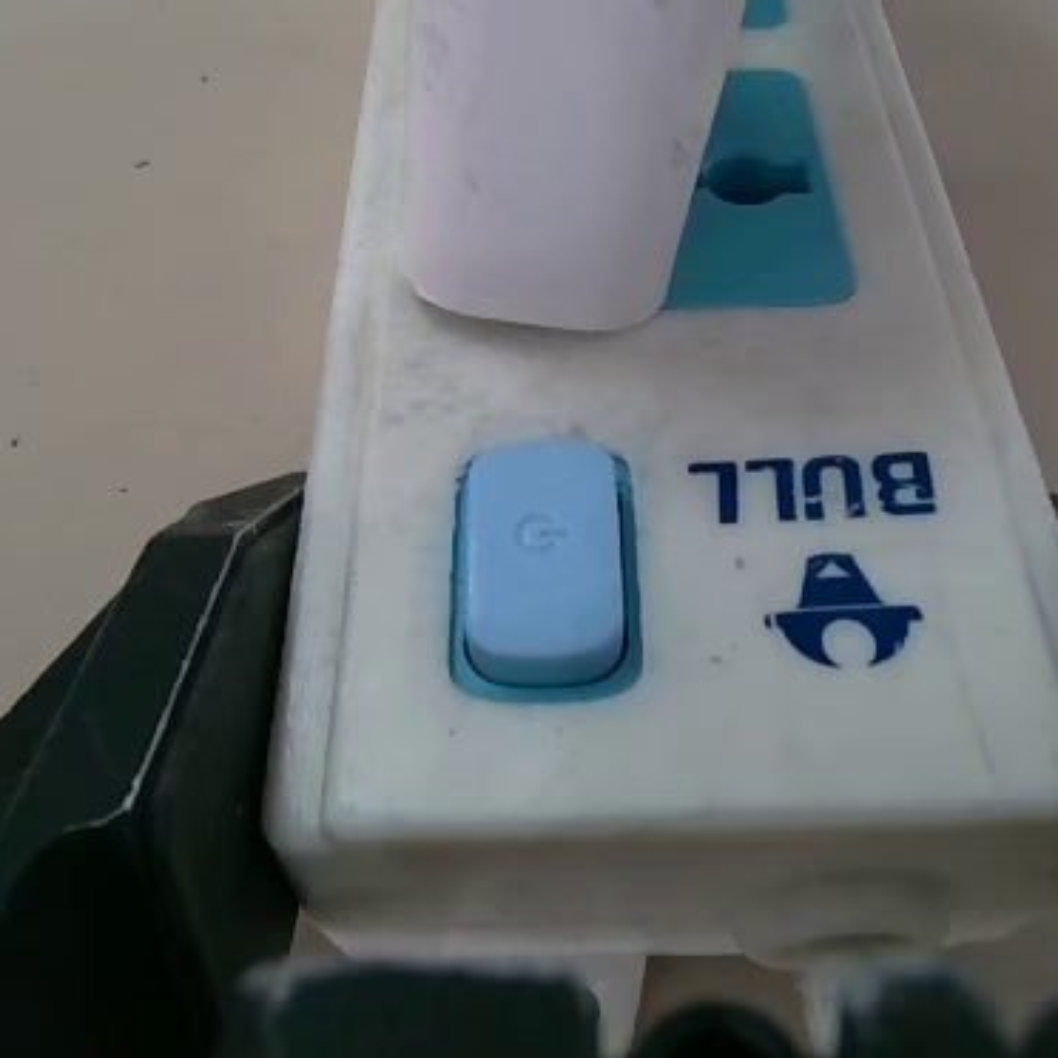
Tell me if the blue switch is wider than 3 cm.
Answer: no
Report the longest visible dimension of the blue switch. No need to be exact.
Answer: 2 cm
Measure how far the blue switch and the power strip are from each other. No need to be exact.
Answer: 1 cm
